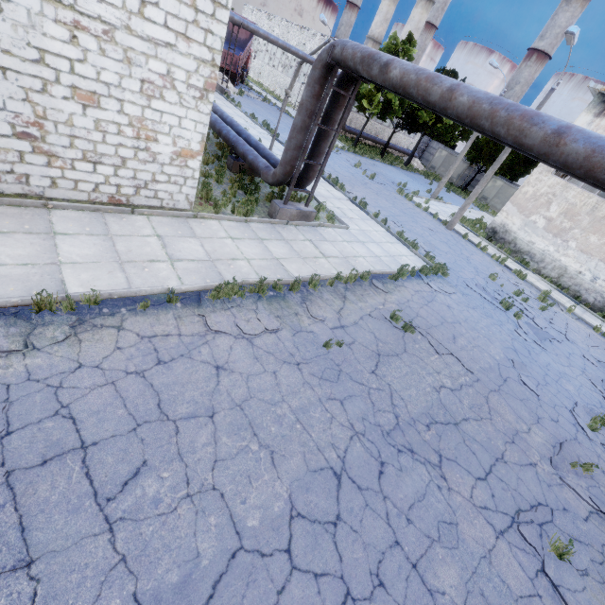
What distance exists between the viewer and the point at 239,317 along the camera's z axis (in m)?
6.46

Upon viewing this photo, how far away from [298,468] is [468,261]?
1602 centimetres

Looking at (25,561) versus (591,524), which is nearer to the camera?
(25,561)

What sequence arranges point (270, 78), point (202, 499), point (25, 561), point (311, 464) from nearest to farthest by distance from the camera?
point (25, 561)
point (202, 499)
point (311, 464)
point (270, 78)

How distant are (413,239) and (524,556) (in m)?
13.3

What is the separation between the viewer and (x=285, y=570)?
3.57 meters

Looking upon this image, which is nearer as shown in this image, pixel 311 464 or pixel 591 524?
pixel 311 464

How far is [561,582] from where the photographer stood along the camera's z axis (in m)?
4.72

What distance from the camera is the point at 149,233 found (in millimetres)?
7457

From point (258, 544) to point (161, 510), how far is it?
1227 mm

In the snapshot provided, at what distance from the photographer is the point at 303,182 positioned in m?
11.1

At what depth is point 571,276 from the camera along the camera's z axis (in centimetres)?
1961

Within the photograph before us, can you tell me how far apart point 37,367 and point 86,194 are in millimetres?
4996

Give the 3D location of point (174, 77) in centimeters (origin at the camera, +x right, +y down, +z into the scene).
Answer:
(-284, -501, 672)

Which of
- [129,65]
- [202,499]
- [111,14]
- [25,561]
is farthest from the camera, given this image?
[129,65]

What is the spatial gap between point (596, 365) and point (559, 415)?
21.0 ft

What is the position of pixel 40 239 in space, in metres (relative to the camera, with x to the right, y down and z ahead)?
(-5.14, -1.23, 5.93)

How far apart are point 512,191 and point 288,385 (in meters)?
43.9

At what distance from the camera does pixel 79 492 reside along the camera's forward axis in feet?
11.1

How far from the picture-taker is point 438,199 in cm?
2809

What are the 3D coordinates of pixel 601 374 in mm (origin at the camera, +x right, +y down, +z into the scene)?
(11753, 2841, 11883)

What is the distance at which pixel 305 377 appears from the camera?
19.4 ft

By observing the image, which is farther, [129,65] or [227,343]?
[129,65]
